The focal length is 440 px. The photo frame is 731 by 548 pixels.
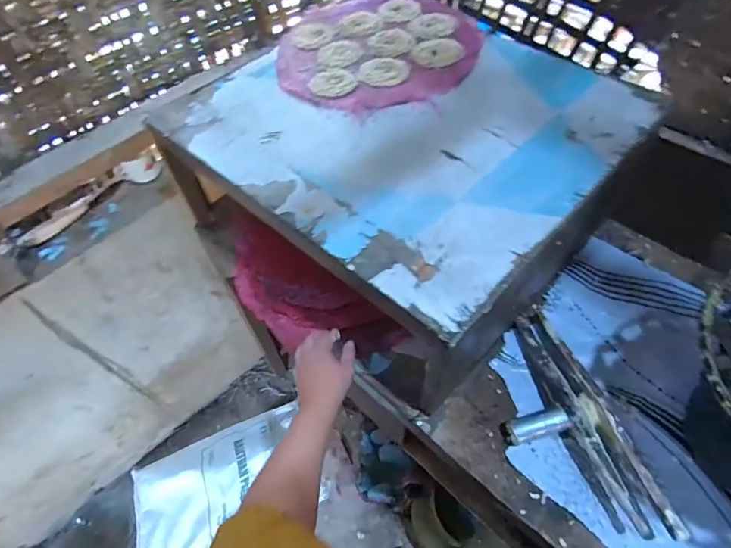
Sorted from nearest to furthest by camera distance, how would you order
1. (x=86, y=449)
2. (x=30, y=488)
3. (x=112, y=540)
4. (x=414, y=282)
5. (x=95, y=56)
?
1. (x=414, y=282)
2. (x=95, y=56)
3. (x=30, y=488)
4. (x=86, y=449)
5. (x=112, y=540)

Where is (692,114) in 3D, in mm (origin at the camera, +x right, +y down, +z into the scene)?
(576, -278, 829)

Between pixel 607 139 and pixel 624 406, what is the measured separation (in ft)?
1.23

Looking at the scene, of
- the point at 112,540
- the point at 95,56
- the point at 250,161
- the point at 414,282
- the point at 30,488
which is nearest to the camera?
the point at 414,282

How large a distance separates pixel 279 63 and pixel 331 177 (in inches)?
11.99

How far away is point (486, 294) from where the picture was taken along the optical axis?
48.4cm

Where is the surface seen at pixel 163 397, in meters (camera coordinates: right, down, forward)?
(-0.581, 0.357, 1.219)

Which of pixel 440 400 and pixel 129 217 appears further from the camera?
pixel 129 217

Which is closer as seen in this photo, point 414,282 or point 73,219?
point 414,282

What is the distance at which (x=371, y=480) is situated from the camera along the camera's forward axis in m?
1.21

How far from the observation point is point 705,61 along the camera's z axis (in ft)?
2.52

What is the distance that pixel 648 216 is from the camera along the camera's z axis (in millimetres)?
823

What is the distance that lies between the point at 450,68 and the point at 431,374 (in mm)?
485

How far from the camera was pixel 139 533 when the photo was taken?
3.850 feet

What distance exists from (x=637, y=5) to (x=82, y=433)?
4.883ft

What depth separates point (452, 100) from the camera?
27.29 inches

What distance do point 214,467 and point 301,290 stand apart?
82.5cm

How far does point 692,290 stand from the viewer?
2.375 ft

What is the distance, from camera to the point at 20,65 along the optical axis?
75.0cm

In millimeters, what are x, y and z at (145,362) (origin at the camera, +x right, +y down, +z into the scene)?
(-567, 232, 1101)

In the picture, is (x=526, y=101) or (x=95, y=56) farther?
(x=95, y=56)

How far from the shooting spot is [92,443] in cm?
112.7

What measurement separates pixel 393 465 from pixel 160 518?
2.254 feet
